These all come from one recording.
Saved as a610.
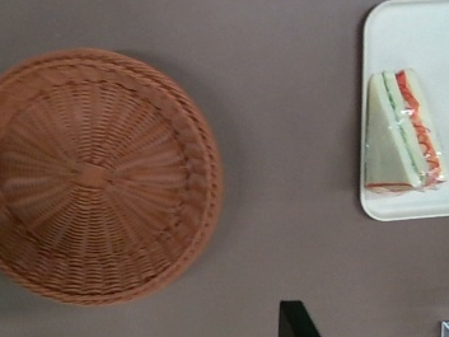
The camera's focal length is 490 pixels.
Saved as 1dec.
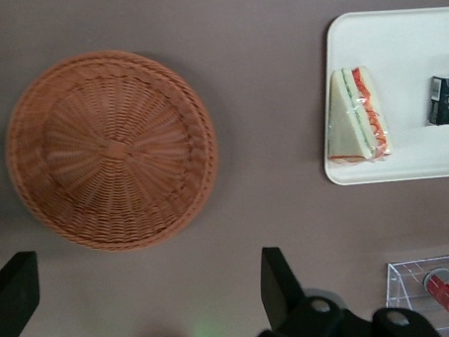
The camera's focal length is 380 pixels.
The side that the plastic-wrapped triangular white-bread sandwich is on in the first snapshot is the right.
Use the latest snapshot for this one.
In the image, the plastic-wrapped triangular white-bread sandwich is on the right.
